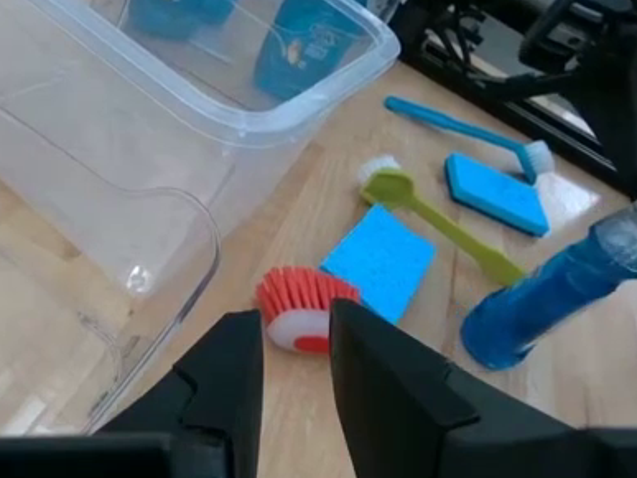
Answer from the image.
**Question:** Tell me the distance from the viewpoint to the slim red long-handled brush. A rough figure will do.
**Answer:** not in this picture

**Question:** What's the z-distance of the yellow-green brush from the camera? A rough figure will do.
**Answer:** approximately 47 centimetres

